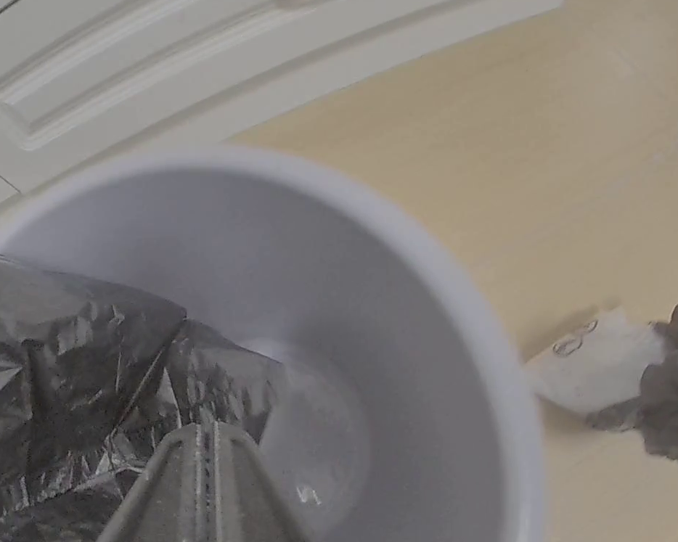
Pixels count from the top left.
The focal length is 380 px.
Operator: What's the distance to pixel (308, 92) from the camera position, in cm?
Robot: It's roughly 42.2 centimetres from the lens.
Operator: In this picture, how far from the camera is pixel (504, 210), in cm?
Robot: Its depth is about 38.0 centimetres.
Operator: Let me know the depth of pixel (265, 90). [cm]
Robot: I'd say 38.6 centimetres.
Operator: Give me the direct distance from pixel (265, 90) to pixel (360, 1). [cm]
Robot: Around 13.9 centimetres.
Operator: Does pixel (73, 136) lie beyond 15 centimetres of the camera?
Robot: Yes
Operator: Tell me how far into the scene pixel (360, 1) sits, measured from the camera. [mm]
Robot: That's 337 millimetres.
